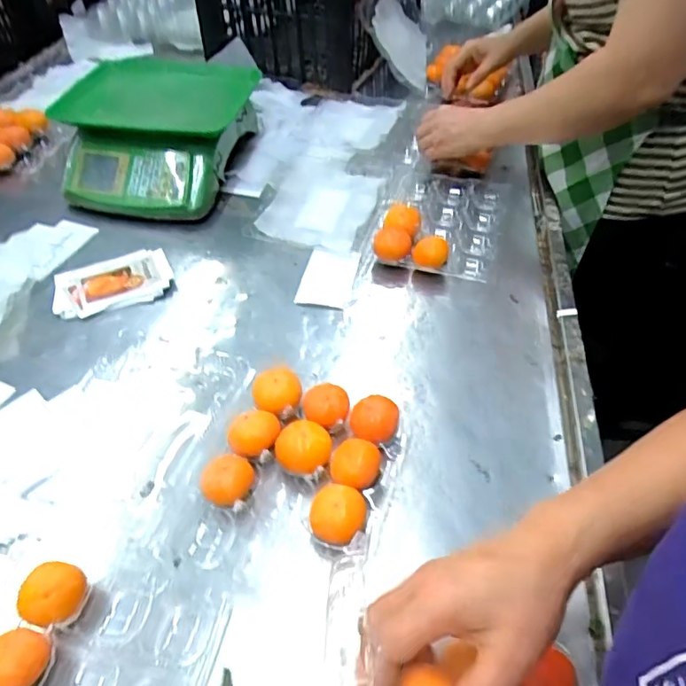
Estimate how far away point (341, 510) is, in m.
0.447
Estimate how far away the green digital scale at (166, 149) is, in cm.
86.3
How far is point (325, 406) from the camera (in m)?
0.529
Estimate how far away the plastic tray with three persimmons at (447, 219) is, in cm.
77.9
